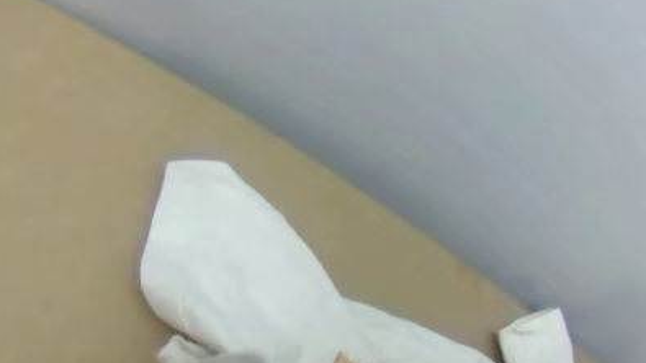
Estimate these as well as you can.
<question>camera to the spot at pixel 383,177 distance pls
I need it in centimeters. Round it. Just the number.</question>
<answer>57</answer>
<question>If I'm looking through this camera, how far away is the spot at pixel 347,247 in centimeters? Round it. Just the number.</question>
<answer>51</answer>
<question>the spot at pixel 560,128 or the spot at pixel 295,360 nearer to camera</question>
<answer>spot at pixel 295,360</answer>
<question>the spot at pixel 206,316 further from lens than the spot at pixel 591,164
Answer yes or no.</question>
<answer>No.</answer>
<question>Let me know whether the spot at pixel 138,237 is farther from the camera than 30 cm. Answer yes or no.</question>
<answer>Yes.</answer>
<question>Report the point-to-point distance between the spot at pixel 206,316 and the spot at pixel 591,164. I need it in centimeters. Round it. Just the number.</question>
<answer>39</answer>
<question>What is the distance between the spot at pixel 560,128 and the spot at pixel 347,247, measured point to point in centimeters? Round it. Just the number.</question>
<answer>23</answer>
